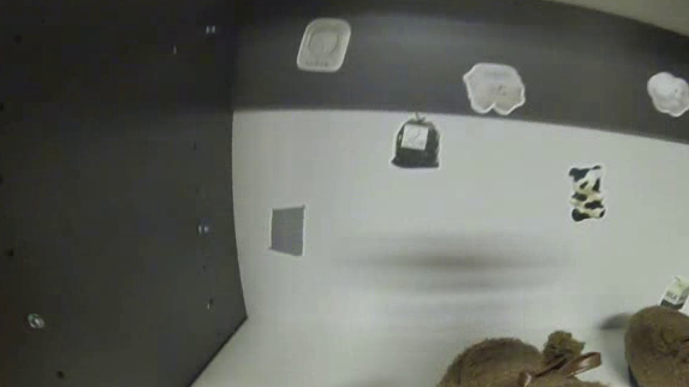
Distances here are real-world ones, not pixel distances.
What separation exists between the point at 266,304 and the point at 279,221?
0.09 meters

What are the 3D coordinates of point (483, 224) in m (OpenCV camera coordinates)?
(0.108, 0.026, 0.282)

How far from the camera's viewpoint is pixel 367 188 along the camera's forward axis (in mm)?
293

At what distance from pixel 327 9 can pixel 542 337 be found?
0.36 meters

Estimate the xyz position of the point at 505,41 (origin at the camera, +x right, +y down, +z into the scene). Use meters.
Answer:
(0.111, -0.133, 0.249)

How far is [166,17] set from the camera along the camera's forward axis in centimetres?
19.0

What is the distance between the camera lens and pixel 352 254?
30.7 cm

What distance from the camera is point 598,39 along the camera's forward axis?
231mm

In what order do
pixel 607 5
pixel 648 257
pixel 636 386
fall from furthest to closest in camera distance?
pixel 648 257, pixel 607 5, pixel 636 386

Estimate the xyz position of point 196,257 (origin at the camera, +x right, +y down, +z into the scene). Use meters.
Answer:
(-0.108, 0.048, 0.258)

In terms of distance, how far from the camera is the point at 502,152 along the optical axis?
0.878ft

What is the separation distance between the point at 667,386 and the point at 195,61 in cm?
37.8

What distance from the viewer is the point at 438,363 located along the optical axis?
0.26 m

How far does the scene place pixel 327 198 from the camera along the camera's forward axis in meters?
0.30

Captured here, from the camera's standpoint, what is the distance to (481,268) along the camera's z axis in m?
0.29

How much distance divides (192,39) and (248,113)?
0.294ft

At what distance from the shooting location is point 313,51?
0.28 m

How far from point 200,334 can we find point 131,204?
12.4 centimetres

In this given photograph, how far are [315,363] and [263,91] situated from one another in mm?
240

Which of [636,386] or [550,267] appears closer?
[636,386]

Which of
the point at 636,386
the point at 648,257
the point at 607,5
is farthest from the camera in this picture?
the point at 648,257

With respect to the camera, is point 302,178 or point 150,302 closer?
point 150,302
